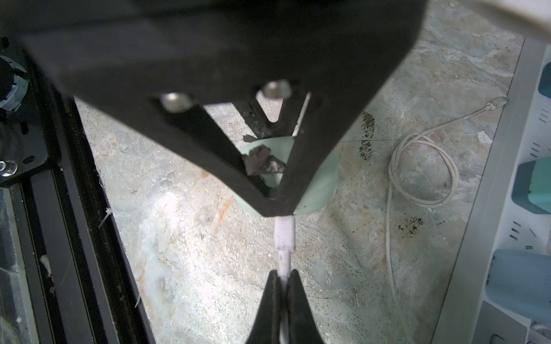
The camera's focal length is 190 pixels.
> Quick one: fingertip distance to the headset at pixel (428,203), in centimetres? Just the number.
17.7
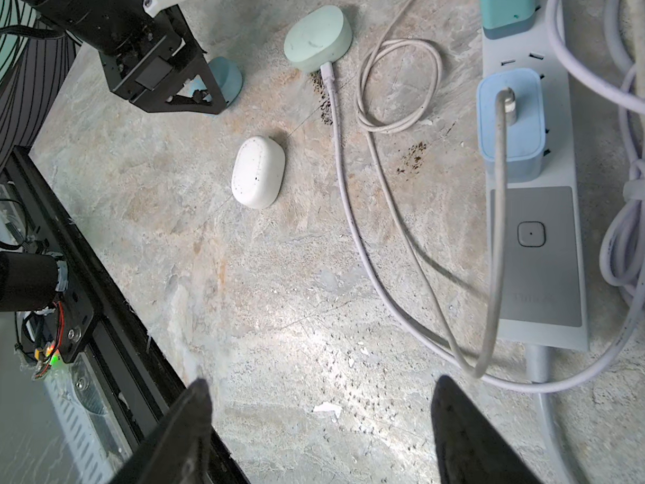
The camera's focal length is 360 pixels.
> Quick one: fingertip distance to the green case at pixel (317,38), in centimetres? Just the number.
26.5
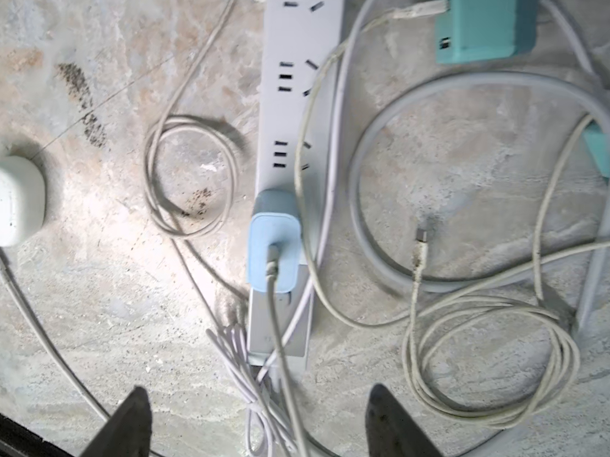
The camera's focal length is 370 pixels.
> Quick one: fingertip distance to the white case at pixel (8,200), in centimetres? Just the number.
23.2
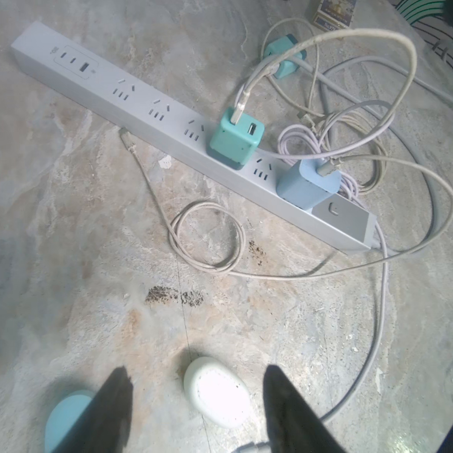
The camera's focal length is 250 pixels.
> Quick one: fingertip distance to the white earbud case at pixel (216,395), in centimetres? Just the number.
13.7
